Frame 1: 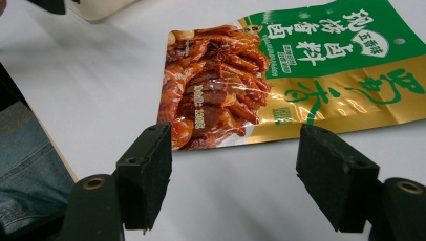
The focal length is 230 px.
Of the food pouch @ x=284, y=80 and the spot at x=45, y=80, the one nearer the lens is the food pouch @ x=284, y=80.
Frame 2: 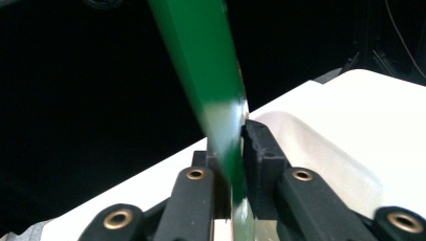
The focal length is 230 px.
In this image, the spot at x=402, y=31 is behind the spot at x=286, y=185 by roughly thirty-seven inches.
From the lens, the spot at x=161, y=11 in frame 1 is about thirteen inches away.
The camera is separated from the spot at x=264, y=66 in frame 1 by eight inches.
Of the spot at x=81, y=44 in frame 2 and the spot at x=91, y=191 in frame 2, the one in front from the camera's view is the spot at x=81, y=44 in frame 2.
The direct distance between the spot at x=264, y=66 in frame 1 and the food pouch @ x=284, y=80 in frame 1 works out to one inch.
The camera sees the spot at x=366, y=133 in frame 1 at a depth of six inches.
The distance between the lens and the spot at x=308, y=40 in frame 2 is forty-one inches.
